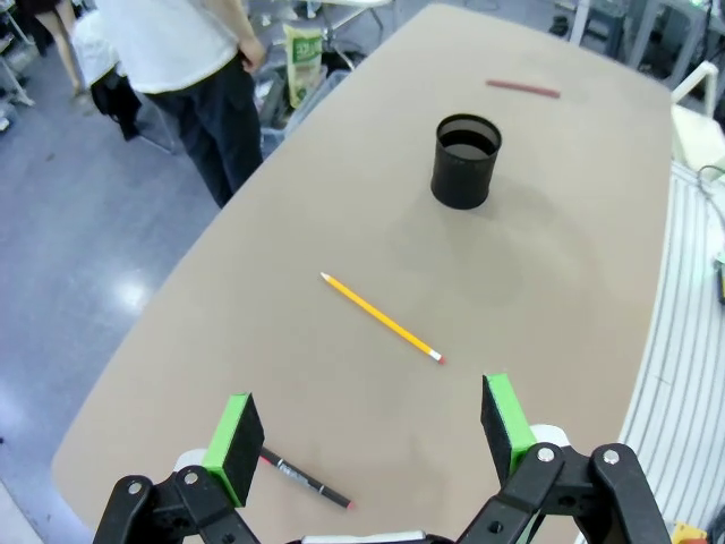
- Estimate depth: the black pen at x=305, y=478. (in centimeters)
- 39.3 centimeters
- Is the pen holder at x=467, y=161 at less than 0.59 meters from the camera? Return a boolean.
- true
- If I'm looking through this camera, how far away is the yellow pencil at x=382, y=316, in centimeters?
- 47.6 centimeters
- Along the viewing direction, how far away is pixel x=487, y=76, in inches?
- 26.5 inches
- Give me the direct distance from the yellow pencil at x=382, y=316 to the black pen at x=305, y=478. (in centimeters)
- 20.2 centimeters
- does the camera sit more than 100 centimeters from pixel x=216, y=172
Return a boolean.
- true
